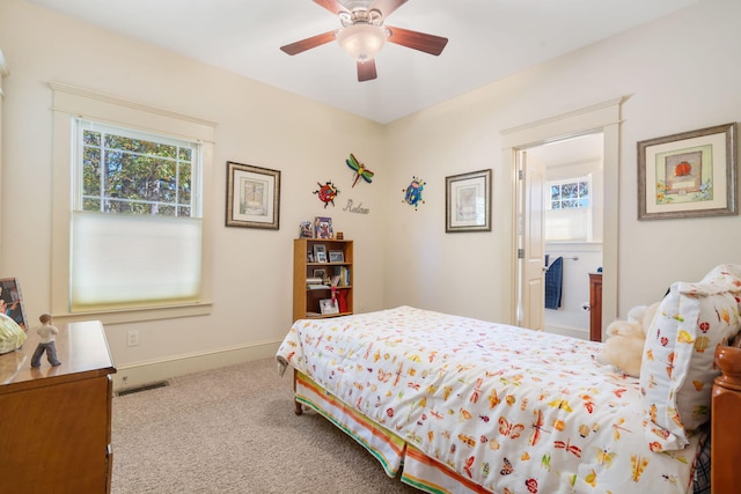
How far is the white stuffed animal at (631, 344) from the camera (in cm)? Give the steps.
Edge pixels: (658, 301), (637, 377)
Actual size ≈ 29.4 cm
Apparent size = √((658 - 637)² + (377 - 301)²) = 79 px
Focal length ≈ 350 px
Distance from the camera = focal length × actual size / apparent size = 350 × 29.4 / 79 = 130.3 cm
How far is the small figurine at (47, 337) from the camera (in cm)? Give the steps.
Edge pixels: (47, 313), (51, 366)
Actual size ≈ 15.7 cm
Apparent size = √((51 - 47)² + (366 - 313)²) = 53 px
Distance from the camera = focal length × actual size / apparent size = 350 × 15.7 / 53 = 103.7 cm
